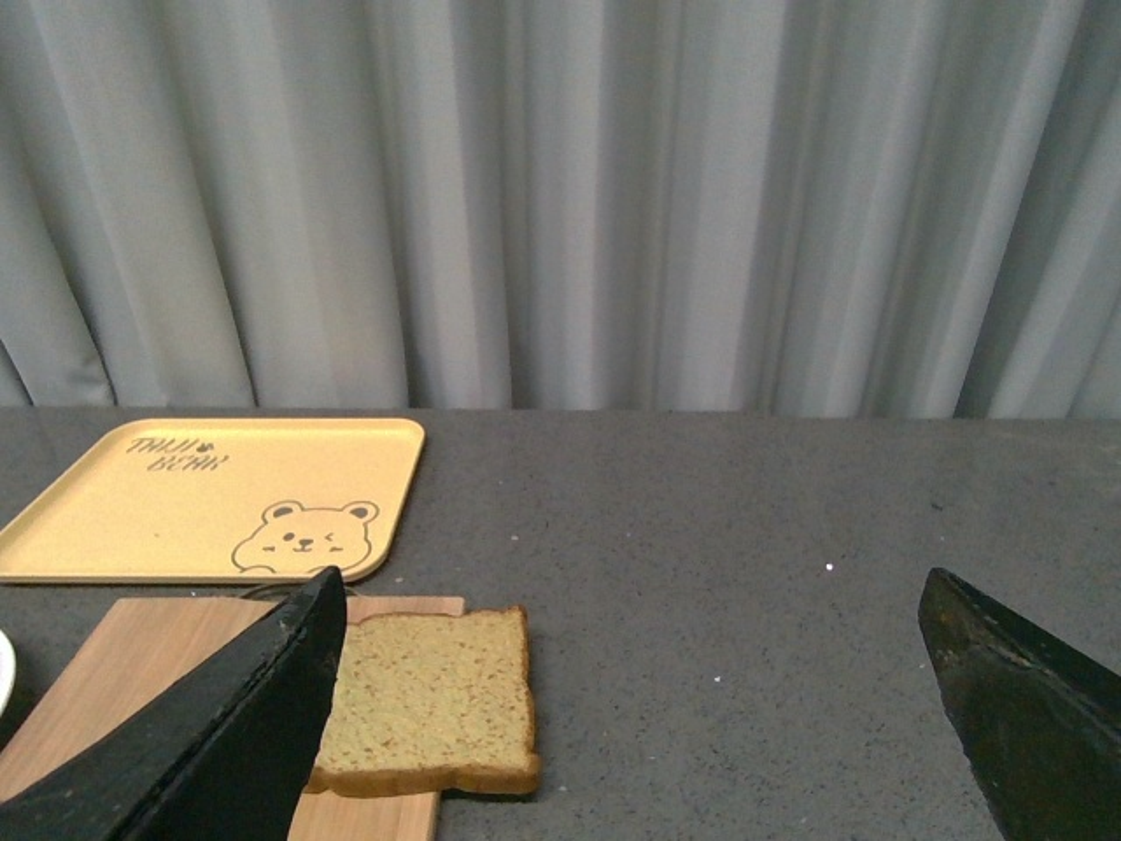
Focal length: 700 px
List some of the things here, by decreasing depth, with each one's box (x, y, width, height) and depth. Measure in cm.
gray curtain: [0, 0, 1121, 417], 66.2 cm
yellow tray: [0, 419, 424, 164], 60.3 cm
wooden cutting board: [0, 597, 464, 244], 43.6 cm
white plate: [0, 631, 16, 82], 41.2 cm
bread slice: [308, 606, 231, 191], 38.8 cm

